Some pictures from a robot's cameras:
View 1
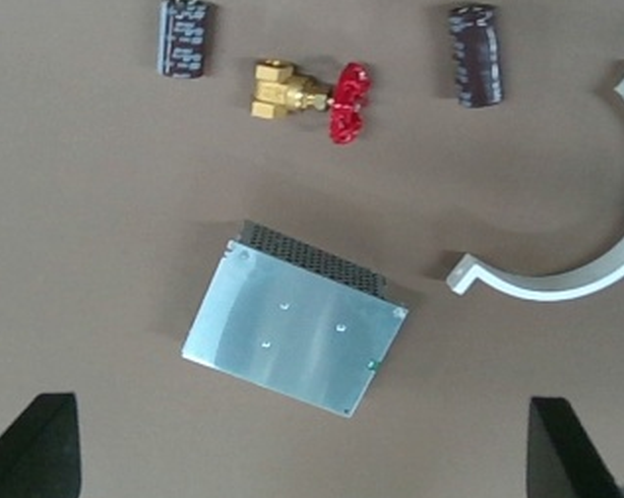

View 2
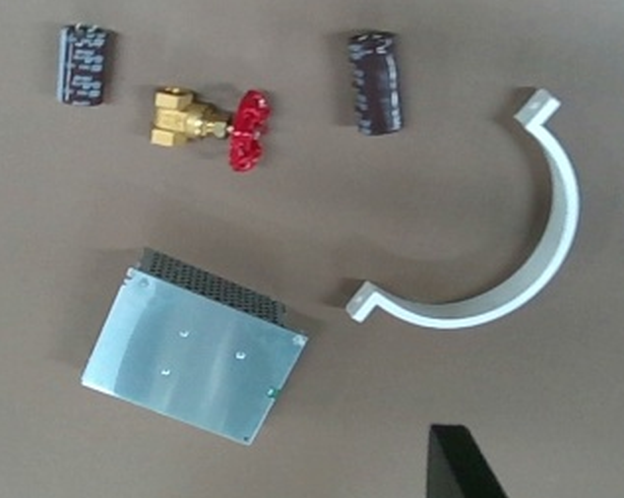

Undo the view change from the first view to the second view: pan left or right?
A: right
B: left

B

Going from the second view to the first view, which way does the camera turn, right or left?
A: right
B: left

B

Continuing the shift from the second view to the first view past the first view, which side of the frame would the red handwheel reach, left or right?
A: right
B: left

A

